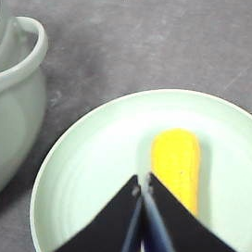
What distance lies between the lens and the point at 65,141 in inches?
14.49

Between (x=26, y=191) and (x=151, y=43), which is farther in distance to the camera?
(x=151, y=43)

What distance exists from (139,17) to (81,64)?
0.100 metres

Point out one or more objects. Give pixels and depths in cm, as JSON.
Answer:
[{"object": "pale green plate", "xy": [81, 161], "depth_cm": 37.1}, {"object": "yellow-orange corn", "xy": [176, 163], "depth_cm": 31.6}]

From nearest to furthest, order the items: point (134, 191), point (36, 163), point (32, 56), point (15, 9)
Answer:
point (134, 191) < point (32, 56) < point (36, 163) < point (15, 9)

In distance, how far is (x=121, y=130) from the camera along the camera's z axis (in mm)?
385

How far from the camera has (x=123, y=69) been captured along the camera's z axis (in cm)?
45.2

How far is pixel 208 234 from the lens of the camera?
0.093 metres

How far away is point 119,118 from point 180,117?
5.6 cm

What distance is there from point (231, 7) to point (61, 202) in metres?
0.305

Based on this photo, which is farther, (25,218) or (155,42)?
(155,42)

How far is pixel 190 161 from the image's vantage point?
1.043ft

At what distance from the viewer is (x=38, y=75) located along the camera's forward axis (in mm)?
364

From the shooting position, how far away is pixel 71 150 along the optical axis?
370 millimetres

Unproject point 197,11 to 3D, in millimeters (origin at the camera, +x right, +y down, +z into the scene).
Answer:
(87, -139, 496)

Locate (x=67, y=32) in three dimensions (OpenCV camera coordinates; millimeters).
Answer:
(-72, -114, 510)

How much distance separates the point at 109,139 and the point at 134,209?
0.276 metres

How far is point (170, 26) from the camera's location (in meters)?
0.486
